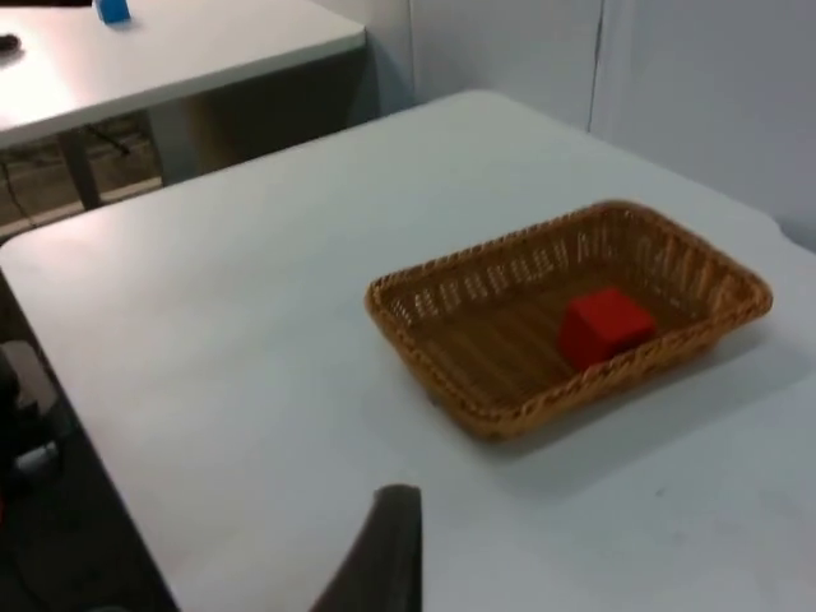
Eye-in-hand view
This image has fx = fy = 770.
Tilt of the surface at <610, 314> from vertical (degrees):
88
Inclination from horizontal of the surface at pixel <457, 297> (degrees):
73
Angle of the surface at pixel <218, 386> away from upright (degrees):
90
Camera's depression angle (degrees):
37
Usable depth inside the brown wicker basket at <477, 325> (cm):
5
